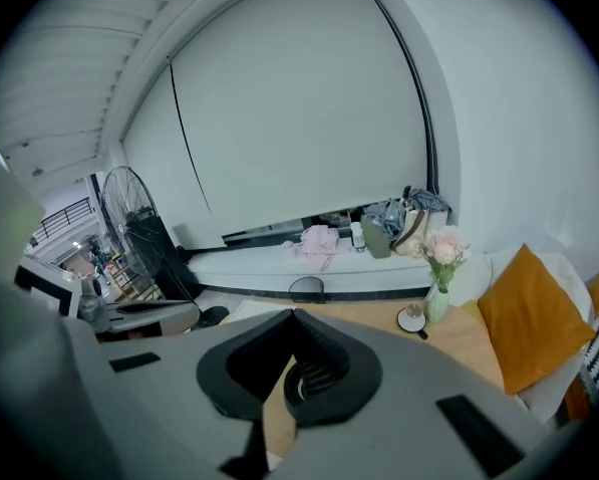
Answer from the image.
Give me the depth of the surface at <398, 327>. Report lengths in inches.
Looks like 14.3 inches.
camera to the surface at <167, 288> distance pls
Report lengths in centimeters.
Maybe 135.5 centimeters.
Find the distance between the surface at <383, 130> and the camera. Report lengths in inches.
It's about 25.0 inches away.
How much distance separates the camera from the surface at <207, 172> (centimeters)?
The surface at <207, 172> sits about 97.0 centimeters away.
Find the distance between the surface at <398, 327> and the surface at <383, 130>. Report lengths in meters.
About 0.890 meters apart.
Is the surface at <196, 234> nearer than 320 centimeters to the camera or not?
Yes
